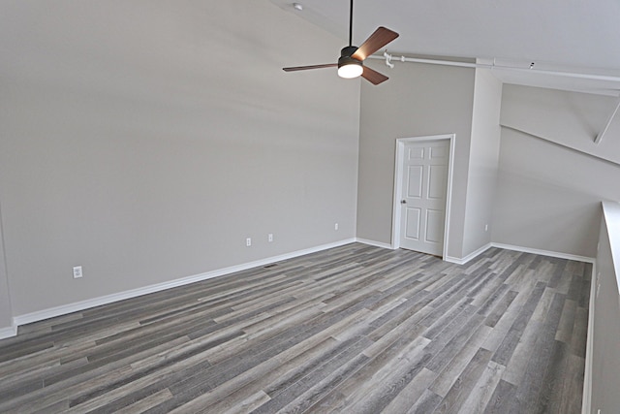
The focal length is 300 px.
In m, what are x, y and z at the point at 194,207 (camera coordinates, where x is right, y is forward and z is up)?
(-1.53, 3.90, -0.01)

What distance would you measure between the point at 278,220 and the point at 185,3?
3.17 metres

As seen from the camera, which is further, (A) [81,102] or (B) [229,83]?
(B) [229,83]

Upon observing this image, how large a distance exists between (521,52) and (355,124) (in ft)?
10.4

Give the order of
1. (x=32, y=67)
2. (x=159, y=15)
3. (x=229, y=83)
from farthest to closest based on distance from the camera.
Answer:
(x=229, y=83) → (x=159, y=15) → (x=32, y=67)

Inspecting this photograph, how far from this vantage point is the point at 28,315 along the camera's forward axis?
9.50 ft

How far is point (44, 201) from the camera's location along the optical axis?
114 inches

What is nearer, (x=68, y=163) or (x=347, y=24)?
(x=68, y=163)

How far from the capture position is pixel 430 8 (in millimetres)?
2941

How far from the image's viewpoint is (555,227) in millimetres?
5461

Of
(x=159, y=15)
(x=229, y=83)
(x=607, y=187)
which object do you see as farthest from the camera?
(x=607, y=187)

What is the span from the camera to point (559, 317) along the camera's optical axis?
123 inches

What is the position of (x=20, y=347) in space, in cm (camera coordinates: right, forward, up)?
(-246, 252, -120)

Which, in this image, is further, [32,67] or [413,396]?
[32,67]

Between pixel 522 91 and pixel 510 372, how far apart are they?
5269 millimetres

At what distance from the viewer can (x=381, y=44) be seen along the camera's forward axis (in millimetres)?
2506

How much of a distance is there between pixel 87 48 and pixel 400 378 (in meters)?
4.18

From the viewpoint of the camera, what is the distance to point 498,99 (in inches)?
219

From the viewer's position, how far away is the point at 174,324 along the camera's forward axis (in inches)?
115

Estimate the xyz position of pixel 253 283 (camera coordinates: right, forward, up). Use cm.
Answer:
(-76, 398, -103)

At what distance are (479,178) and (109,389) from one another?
222 inches

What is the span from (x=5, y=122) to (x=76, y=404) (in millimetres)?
2498

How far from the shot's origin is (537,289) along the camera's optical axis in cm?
390
